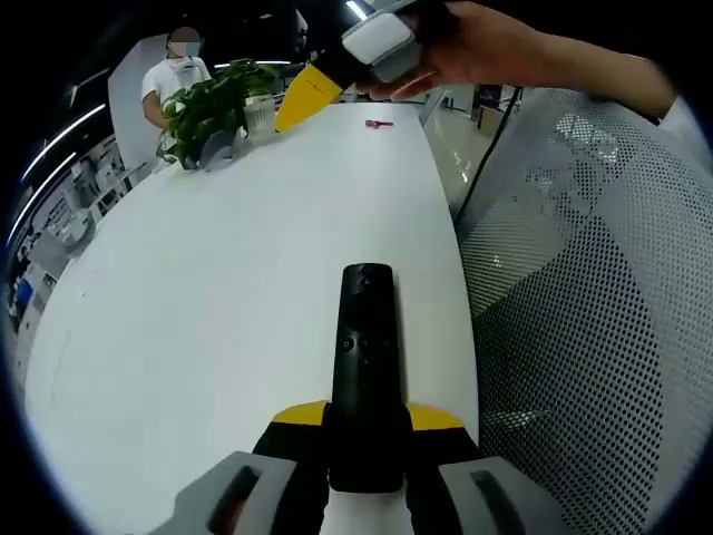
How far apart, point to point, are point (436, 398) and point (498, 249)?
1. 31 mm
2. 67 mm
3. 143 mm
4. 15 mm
3. 143 mm
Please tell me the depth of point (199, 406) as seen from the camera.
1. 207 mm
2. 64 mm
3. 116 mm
3. 116 mm
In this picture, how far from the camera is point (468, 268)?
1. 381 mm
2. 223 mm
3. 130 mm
2. 223 mm
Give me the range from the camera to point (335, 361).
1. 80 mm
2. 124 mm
2. 124 mm
